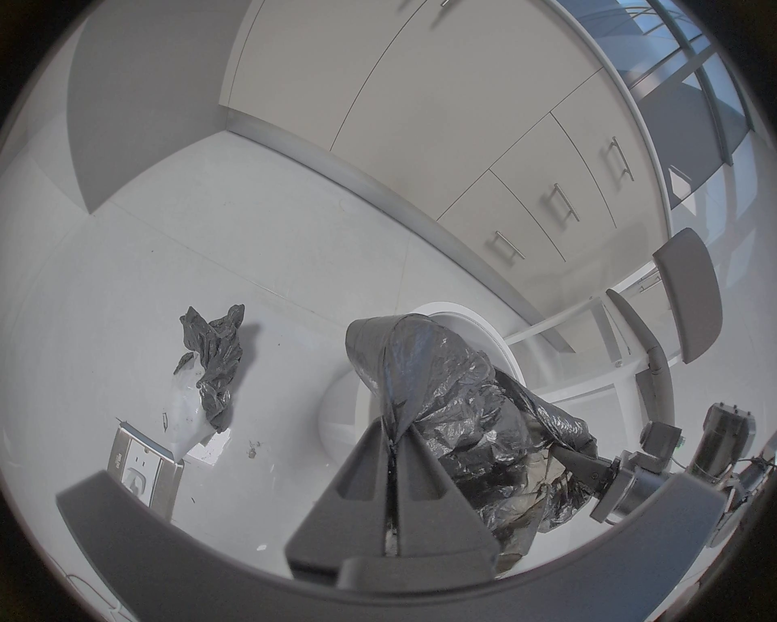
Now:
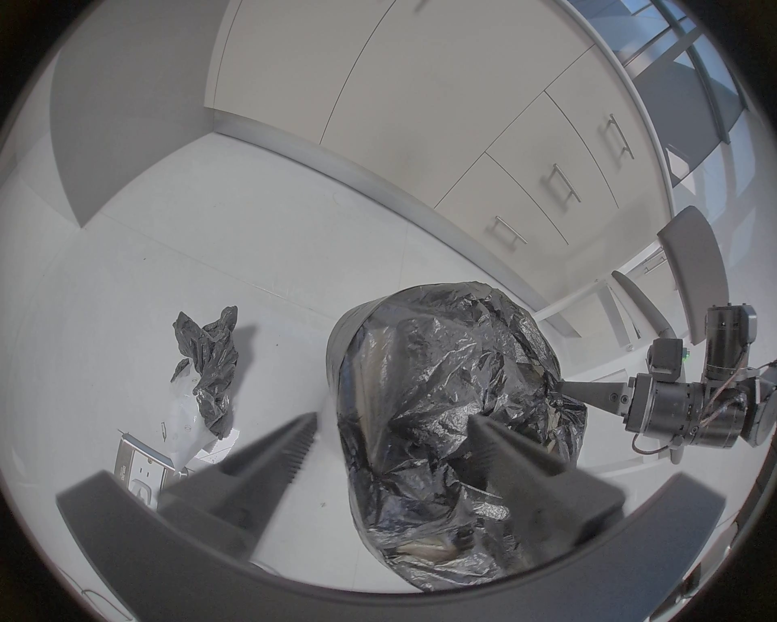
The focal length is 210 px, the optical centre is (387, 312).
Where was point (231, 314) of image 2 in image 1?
[238, 312]
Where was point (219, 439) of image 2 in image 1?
[217, 432]
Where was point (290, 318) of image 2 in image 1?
[293, 319]
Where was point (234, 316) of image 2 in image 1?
[241, 314]
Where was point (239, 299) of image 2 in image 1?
[245, 297]
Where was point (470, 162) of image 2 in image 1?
[474, 178]
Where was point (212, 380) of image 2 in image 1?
[216, 375]
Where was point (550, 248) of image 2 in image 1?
[547, 264]
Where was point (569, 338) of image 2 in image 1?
[563, 353]
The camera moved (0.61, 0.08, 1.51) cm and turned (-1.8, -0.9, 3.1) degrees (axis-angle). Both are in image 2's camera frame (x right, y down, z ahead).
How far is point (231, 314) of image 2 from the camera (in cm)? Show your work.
In image 1: (238, 312)
Lens distortion: too large to triangulate
Estimated depth ≈ 21.9 cm
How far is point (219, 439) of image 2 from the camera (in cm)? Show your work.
In image 1: (217, 432)
Lens distortion: too large to triangulate
Estimated depth ≈ 21.4 cm
